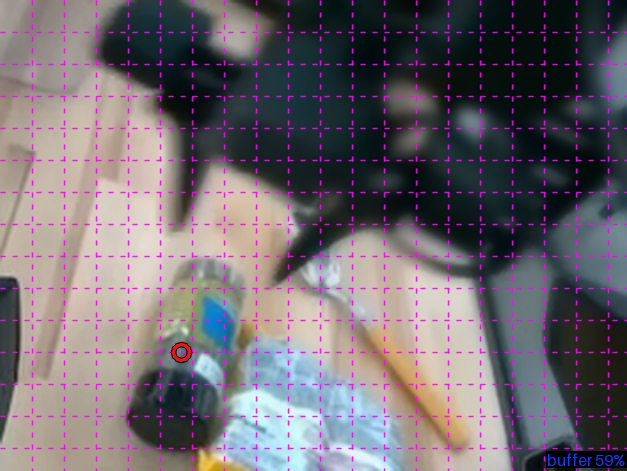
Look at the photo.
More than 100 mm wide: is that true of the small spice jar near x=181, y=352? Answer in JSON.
{"result": false}
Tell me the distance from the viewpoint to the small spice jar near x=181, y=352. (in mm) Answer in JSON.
{"result_mm": 416}
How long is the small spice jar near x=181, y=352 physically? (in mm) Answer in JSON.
{"result_mm": 111}
